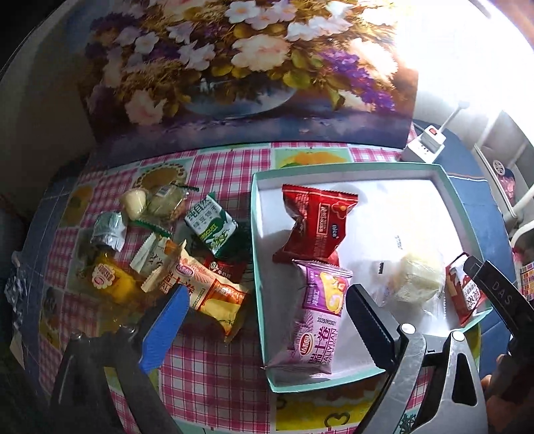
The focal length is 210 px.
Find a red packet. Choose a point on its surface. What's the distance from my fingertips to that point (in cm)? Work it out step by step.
Where the fingertips would meet: pixel (265, 282), depth: about 13.1 cm
Red packet: pixel (315, 224), depth: about 17.7 cm
Ahead = object depth - fingertip depth = 17.7 - 13.1 = 4.6 cm
Right of the fingertips: about 4.3 cm
Down from the fingertips: about -3.9 cm
Straight-line distance = sqrt(ahead^2 + right^2 + down^2) = sqrt(4.6^2 + 4.3^2 + (-3.9)^2) = 7.4 cm
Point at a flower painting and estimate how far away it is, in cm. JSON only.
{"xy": [233, 67], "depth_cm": 21.2}
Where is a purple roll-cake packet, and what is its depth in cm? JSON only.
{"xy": [316, 317], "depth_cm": 14.6}
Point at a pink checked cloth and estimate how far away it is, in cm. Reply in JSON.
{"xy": [213, 371], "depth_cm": 16.7}
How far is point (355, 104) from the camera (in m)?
0.24
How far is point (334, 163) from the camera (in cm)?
22.9
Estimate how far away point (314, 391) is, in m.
0.15
